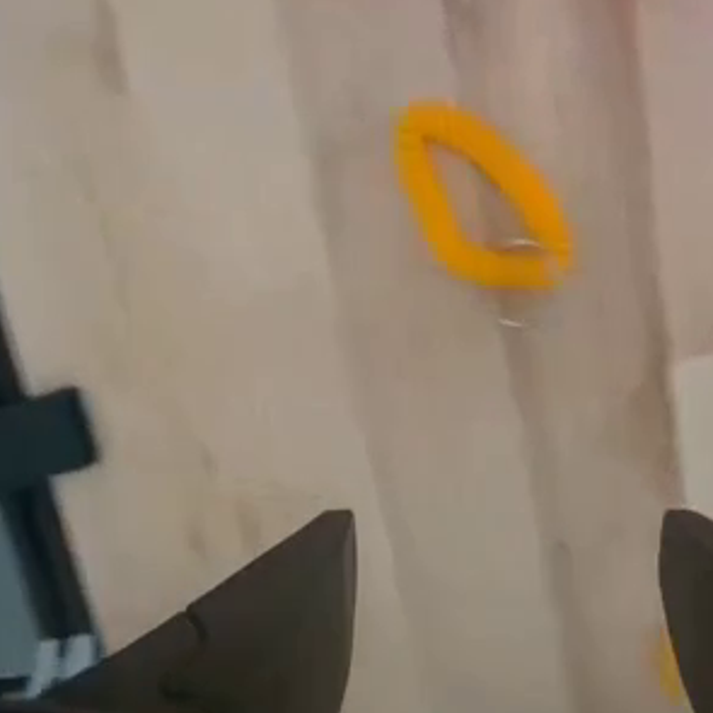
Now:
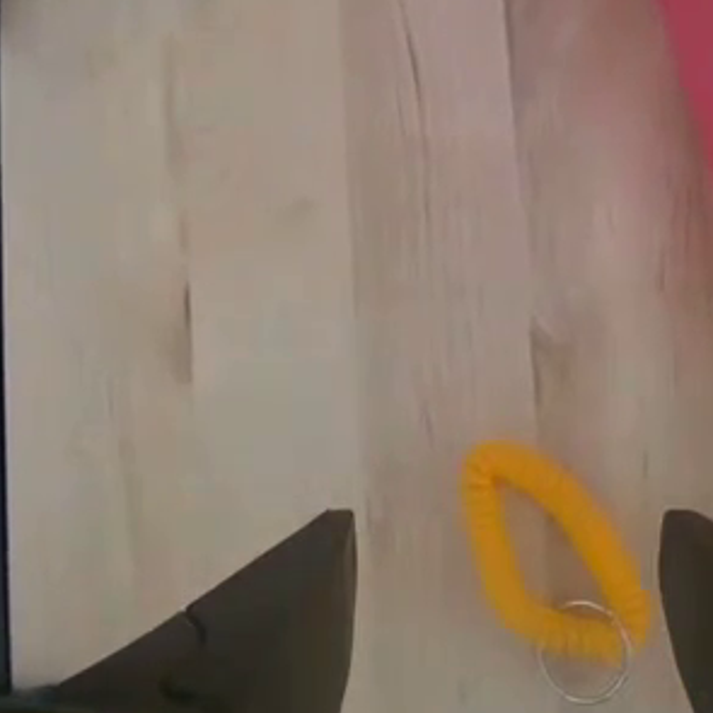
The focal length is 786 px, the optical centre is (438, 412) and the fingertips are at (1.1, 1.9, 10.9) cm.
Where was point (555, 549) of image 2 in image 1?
[485, 195]
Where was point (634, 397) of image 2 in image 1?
[544, 45]
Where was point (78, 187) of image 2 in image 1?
out of view
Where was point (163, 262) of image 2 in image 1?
out of view
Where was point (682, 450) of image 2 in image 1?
[592, 94]
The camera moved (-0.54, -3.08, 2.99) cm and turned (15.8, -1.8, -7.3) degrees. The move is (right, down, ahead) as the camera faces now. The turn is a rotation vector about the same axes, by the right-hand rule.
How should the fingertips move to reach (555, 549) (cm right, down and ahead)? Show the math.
In image 1: (485, 195)
Lens distortion: small
With the camera's turn undone = (485, 195) rotated by (-15.8, 1.8, 7.3) degrees = (521, 425)
Parallax in y = 425 - 549 = -124 px
Pixels from centre = 425 - 412 = 13 px
Depth = (focal length × move down - pixels from centre × move ahead) / parallax = (786 × (-3.08) - 13 × 2.99) / (-124) = (-2420.88 - 38.87) / (-124) = -2459.75 / (-124) = 19.8 cm
Right of the camera = (x - centre x) × depth / focal length = (555 - 438) × 19.8 / 786 = 2.9 cm
Down from the camera = (y - centre y) × depth / focal length = (549 - 412) × 19.8 / 786 = 3.5 cm
From the fingertips = (right, down, depth) - fingertips = (2.9, 3.5, 19.8) - (1.1, 1.9, 10.9) = (1.8, 1.6, 8.9) cm
Would closing now pinch that exact spot? no
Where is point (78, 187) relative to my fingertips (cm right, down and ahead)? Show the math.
In image 1: out of view, so can't triangulate
Depth by eye ≈ 22.3 cm
Right of the camera = (x - centre x) × depth / focal length = (78 - 438) × 22.3 / 786 = -10.2 cm
Down from the camera = (y - centre y) × depth / focal length = (187 - 412) × 22.3 / 786 = -6.4 cm
From the fingertips = (right, down, depth) - fingertips = (-10.2, -6.4, 22.3) - (1.1, 1.9, 10.9) = (-11.3, -8.3, 11.4) cm
Would closing now pinch that exact spot? no
